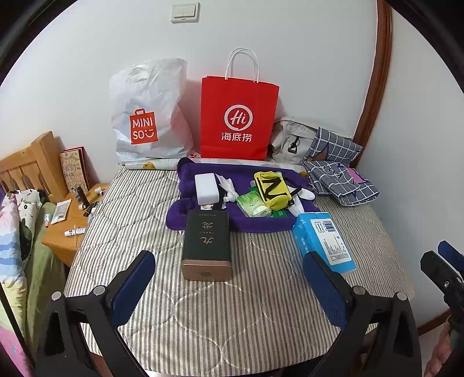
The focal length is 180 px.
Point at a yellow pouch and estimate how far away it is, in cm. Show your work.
Location: (272, 190)
Edges: (264, 171), (282, 209)
Apparent size = sqrt((282 - 264)**2 + (209 - 171)**2) = 42 px
Real size ~ 10.5 cm
Depth = focal length * real size / apparent size = 180 * 10.5 / 42 = 45.0 cm
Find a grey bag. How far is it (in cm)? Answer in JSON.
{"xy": [289, 139], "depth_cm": 56.7}
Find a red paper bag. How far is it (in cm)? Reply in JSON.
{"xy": [237, 116], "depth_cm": 48.9}
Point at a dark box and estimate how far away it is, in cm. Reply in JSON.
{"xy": [206, 244], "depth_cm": 28.2}
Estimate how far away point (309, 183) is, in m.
0.53
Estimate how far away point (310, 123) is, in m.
0.52
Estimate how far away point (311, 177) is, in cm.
52.7
